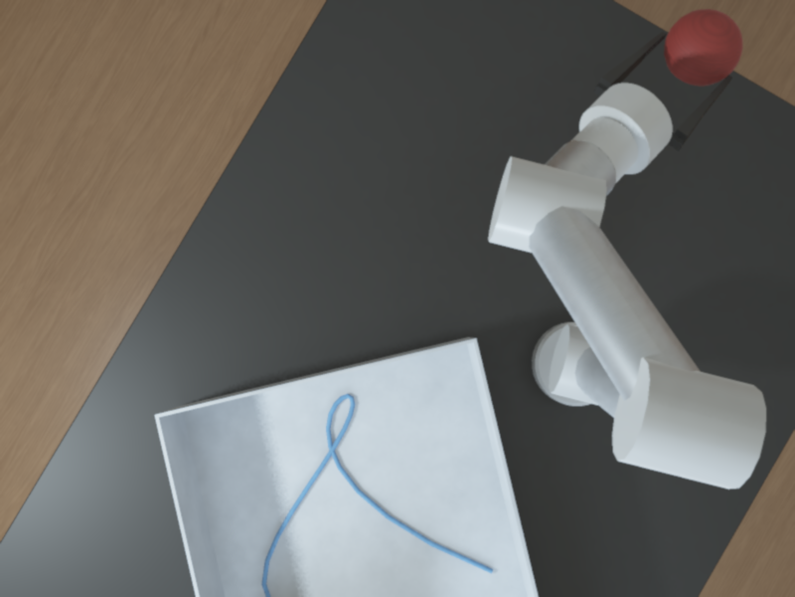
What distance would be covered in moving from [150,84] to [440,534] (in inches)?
55.43

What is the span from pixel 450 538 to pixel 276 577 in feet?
0.78

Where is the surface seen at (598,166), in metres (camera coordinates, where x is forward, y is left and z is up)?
(0.838, -0.190, 0.125)

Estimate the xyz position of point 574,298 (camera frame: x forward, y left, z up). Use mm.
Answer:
(766, -153, 0)

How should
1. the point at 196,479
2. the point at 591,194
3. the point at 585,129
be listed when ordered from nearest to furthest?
the point at 591,194 < the point at 585,129 < the point at 196,479

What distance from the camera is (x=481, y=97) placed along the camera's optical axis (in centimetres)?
120.5

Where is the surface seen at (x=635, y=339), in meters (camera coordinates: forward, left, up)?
(0.716, -0.192, -0.033)

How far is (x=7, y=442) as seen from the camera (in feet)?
6.86

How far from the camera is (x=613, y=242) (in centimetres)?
119.9

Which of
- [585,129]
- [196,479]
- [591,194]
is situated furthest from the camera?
[196,479]

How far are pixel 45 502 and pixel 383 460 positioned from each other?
45.6 centimetres

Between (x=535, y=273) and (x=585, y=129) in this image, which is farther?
(x=535, y=273)

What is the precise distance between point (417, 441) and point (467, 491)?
0.09 meters

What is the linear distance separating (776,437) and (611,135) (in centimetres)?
56.8

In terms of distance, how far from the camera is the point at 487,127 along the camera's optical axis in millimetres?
1204

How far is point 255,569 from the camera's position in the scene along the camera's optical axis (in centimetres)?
118.1

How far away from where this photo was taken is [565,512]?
1.19 metres

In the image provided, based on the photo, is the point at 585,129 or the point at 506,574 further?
the point at 506,574

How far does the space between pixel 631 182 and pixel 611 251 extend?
45.6 cm

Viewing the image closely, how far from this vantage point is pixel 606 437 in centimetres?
119.0

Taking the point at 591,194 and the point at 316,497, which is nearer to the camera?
the point at 591,194

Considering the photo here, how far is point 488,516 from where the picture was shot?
1.18 m

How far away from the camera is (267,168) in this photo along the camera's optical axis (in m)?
1.20
